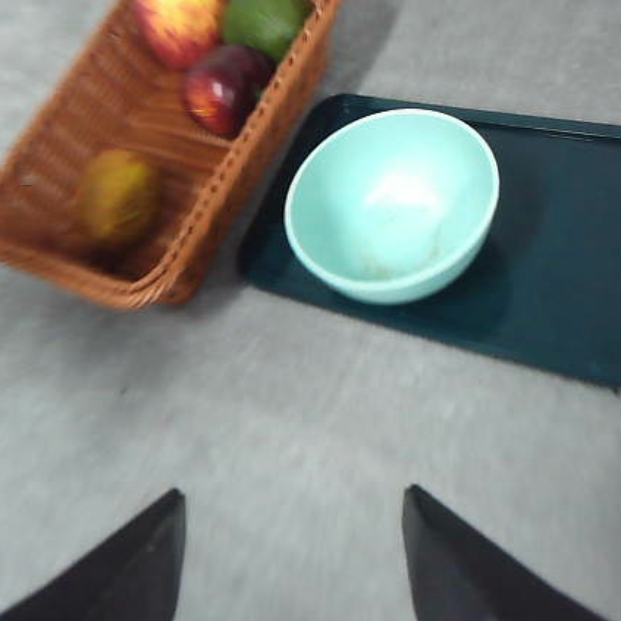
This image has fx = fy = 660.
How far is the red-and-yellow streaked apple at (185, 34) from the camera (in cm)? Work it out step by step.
Real span ≈ 6.0 cm
Edge pixels: (143, 34), (219, 34)
Span in the image = 219 - 143 = 76 px
Distance = focal length * real span / span in the image = 660 * 6.0 / 76 = 52.1 cm
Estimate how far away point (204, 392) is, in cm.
42.4
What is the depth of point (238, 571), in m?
0.369
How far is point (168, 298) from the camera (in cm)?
44.1
